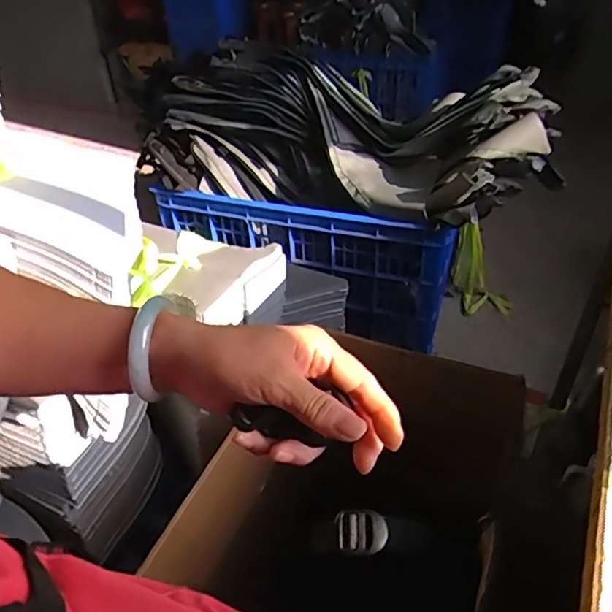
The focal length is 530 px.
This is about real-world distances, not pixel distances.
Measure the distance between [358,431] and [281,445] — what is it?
4.8 centimetres

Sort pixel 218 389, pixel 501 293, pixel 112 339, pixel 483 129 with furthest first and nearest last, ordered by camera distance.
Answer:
pixel 501 293
pixel 483 129
pixel 112 339
pixel 218 389

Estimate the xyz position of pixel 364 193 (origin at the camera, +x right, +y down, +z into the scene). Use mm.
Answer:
(138, -266, 1268)

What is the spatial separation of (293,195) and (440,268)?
43.5 cm

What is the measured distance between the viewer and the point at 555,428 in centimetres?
107.1

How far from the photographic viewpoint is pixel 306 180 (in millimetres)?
1436

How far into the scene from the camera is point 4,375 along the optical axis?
0.355 meters

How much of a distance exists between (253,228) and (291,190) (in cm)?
14.1

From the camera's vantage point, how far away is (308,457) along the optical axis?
1.052ft

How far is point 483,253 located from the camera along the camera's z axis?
1.567 metres

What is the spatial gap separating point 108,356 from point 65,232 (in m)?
0.662

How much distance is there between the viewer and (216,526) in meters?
0.783

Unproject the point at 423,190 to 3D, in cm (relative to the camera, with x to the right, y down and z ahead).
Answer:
(27.1, -26.6, 123.4)

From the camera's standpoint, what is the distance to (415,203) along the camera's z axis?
122.3cm

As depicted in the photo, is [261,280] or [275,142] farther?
[275,142]

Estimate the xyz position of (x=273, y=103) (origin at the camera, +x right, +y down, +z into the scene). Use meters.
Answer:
(-0.086, -0.536, 1.414)

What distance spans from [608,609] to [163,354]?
0.291 m

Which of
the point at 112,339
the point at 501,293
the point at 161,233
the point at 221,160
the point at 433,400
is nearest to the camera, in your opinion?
the point at 112,339

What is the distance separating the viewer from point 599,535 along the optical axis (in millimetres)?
325

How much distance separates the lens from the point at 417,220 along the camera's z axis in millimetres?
1224

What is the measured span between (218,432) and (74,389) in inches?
22.26

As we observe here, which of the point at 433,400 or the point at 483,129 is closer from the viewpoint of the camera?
the point at 433,400

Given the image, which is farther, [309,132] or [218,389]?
[309,132]
